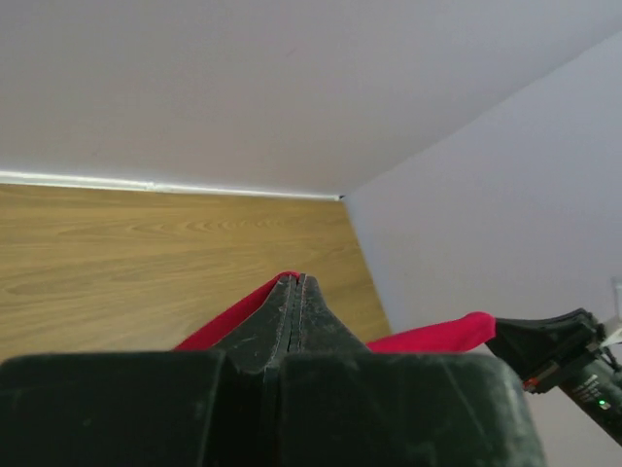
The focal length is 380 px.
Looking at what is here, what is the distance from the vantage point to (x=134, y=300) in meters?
0.533

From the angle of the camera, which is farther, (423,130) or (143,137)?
(423,130)

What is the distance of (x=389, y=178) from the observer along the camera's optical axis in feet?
3.234

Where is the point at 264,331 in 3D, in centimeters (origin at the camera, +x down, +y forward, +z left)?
(2.1, 8.8, 1.1)

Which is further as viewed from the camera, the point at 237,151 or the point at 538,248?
the point at 538,248

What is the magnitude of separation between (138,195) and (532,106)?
0.770 m

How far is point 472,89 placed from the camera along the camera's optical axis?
702 mm

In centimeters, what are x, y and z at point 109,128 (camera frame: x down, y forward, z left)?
(-13.7, 47.0, 25.5)

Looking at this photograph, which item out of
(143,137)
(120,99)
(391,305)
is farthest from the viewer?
(391,305)

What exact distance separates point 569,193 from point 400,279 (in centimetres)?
41.4

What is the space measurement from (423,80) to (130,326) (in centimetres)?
57.9

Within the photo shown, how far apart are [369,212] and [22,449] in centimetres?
101.5

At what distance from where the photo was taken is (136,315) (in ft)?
1.727

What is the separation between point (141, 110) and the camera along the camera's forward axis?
0.458 meters

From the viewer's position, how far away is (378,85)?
58.3cm

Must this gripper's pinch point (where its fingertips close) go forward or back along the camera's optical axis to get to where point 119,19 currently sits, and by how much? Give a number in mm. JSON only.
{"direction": "forward", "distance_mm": 187}

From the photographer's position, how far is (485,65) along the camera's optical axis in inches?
25.01

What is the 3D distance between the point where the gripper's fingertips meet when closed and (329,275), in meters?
0.727

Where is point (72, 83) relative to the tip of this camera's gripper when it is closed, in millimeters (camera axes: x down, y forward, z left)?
(-175, 235, 241)

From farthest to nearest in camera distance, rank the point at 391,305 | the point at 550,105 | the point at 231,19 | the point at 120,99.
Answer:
the point at 391,305 > the point at 550,105 > the point at 120,99 > the point at 231,19

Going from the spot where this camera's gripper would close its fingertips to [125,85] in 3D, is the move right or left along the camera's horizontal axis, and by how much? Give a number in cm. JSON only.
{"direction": "left", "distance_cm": 19.9}

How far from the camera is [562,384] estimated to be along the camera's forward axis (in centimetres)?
40.2

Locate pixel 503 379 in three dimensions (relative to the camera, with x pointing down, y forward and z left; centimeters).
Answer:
(1.2, 3.2, -1.6)

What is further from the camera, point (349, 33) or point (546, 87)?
point (546, 87)

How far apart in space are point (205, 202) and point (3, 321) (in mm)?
350

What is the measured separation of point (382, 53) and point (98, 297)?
1.642ft

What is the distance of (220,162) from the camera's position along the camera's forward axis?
64.9 cm
